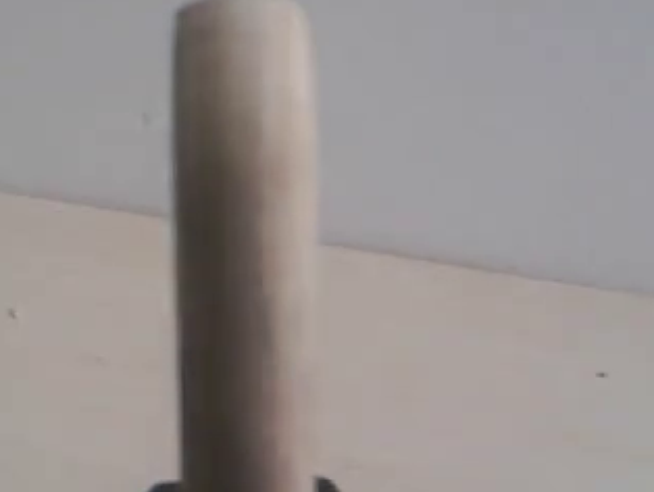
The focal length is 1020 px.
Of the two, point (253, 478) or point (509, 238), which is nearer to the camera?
point (253, 478)

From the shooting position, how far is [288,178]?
0.071 metres

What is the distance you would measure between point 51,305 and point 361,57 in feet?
0.479

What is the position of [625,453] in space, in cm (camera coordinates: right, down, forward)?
(10.3, 7.2, 36.8)

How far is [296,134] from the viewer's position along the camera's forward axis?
0.235 feet

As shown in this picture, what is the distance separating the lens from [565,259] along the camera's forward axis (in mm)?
454

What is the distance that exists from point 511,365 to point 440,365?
0.030 metres

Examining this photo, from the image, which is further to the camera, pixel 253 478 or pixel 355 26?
pixel 355 26

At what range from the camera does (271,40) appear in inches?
2.78

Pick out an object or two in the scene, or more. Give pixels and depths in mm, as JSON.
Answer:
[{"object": "paint brush", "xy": [242, 269], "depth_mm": 71}]

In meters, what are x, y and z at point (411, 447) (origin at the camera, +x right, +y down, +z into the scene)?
(0.027, 0.066, 0.338)

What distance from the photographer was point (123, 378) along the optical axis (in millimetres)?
324

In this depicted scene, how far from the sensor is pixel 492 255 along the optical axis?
0.447 metres

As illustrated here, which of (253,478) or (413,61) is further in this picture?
(413,61)

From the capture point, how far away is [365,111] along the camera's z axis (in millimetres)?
400

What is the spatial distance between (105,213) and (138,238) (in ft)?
0.062

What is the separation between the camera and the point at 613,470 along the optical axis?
35.8 cm
